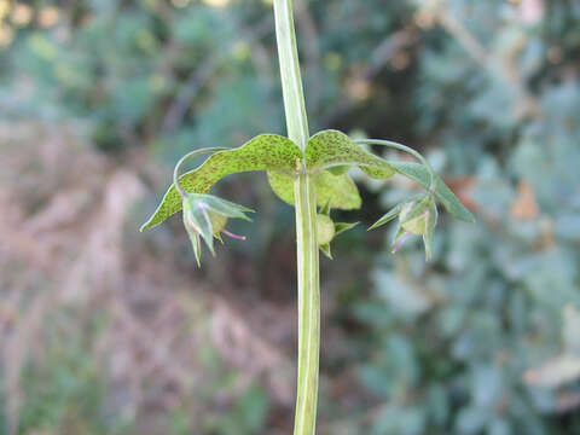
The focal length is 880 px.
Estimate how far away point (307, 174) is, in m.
0.105
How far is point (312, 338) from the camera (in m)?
0.093
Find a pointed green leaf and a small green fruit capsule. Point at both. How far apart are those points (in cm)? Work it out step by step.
Pointed green leaf: at (231, 164), depth ≈ 10.3 cm
Small green fruit capsule: at (417, 215), depth ≈ 10.0 cm
Offset in the image plane ≈ 2.2 cm
Depth offset = 10.3 - 10.0 = 0.3 cm
Distance = sqrt(offset in the image plane^2 + depth offset^2) = sqrt(2.2^2 + 0.3^2) = 2.2 cm
